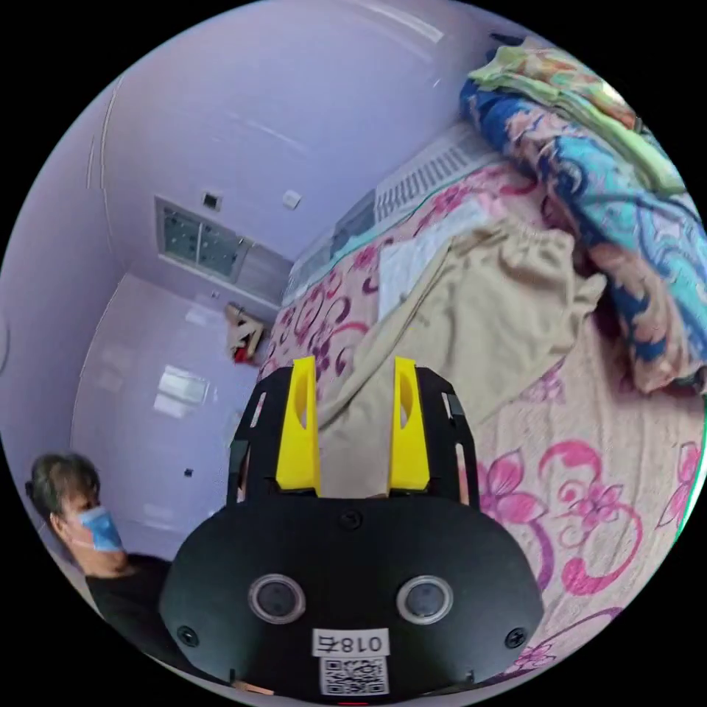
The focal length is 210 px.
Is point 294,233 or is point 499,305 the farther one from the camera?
point 294,233
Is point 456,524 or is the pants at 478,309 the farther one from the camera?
pants at 478,309
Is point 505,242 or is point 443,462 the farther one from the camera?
point 505,242
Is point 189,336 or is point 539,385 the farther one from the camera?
point 189,336
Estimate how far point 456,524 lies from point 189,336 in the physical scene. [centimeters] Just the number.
288.8
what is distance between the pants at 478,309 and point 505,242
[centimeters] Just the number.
13.0
